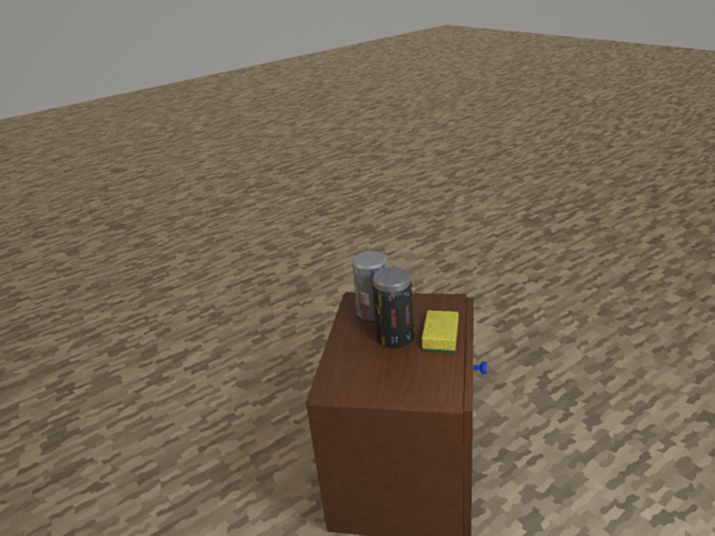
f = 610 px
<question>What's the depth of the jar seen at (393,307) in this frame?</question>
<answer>~1047mm</answer>
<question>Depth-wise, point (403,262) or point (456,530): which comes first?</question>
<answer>Point (456,530)</answer>
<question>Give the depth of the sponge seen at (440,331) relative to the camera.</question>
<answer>~1078mm</answer>
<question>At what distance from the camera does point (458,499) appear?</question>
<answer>~1036mm</answer>
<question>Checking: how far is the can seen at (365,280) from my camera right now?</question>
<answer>~1129mm</answer>
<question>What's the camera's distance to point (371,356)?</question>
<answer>~1081mm</answer>
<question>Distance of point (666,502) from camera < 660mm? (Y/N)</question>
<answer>N</answer>
